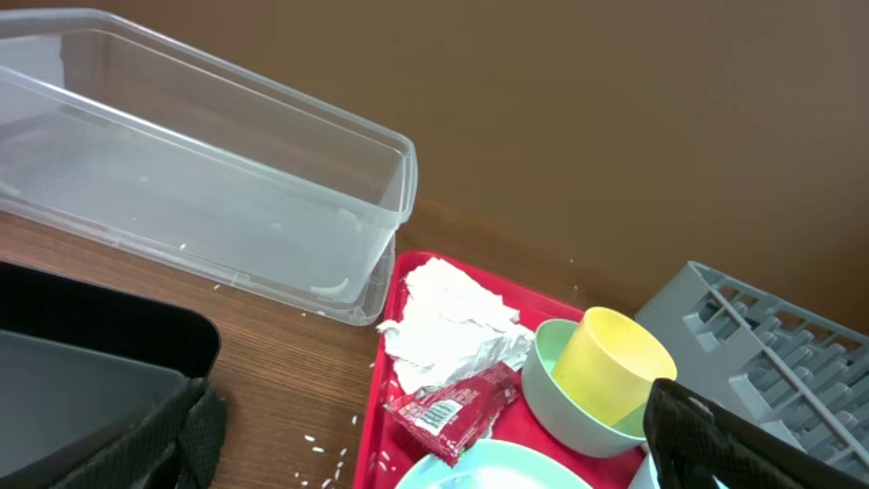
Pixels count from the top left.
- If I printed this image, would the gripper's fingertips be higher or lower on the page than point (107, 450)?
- higher
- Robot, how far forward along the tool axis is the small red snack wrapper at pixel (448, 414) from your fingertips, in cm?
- 13.6 cm
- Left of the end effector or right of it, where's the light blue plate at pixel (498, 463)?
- right
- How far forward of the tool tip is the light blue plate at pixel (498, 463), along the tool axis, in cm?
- 12.4 cm
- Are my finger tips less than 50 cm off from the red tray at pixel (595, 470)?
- yep
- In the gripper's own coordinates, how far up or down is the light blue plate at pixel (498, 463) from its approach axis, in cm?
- down by 18.3 cm
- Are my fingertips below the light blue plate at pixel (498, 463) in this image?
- nope
